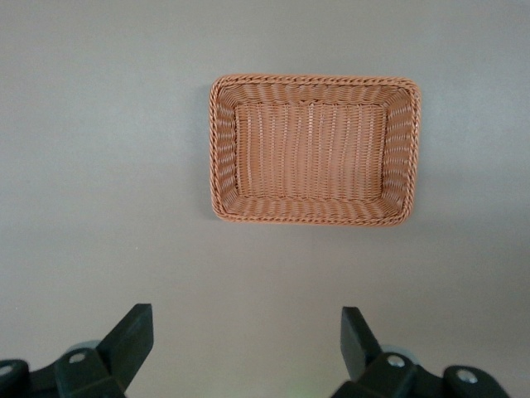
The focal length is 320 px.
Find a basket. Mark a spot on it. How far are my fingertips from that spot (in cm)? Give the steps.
Where the fingertips would meet: pixel (247, 324), depth ≈ 16.4 cm
Basket: pixel (310, 149), depth ≈ 59.3 cm
Ahead = object depth - fingertip depth = 59.3 - 16.4 = 42.9 cm
Right of the fingertips ≈ 8.9 cm
Down from the fingertips ≈ -16.0 cm
Total distance = sqrt(ahead^2 + right^2 + down^2) = sqrt(42.9^2 + 8.9^2 + (-16.0)^2) = 46.6 cm
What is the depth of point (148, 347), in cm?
14.9
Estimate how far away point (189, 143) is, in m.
0.601
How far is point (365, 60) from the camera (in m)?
0.566
